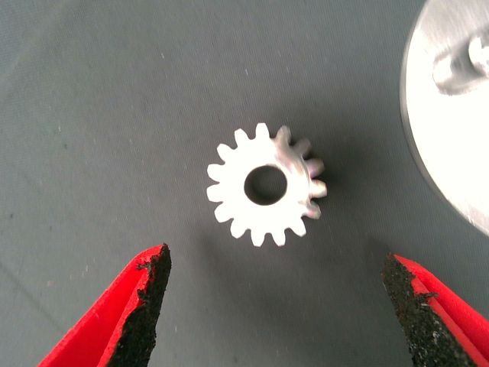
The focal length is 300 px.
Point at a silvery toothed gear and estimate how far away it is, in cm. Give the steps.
Location: (258, 152)
Endpoints: (215, 184), (325, 184)
Span in pixels = 325 − 215 = 110 px
Physical span ≈ 3.8 cm
Depth = focal length × physical span / span in pixels = 300 × 3.8 / 110 = 10.4 cm
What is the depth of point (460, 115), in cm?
10.9
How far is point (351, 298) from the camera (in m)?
0.126
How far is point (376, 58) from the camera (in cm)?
11.7
